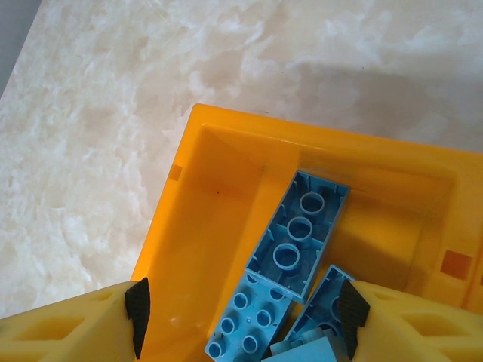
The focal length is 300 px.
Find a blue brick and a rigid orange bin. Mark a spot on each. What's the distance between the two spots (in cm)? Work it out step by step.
Blue brick: at (285, 260), depth ≈ 15.3 cm
Rigid orange bin: at (408, 233), depth ≈ 15.8 cm
Difference across the image ≈ 6.8 cm
Depth difference = 15.8 − 15.3 = 0.5 cm
Distance = √(difference across the image² + depth difference²) = √(6.8² + 0.5²) = 6.8 cm
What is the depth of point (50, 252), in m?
0.291
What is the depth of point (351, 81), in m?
0.193
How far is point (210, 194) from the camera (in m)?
0.158
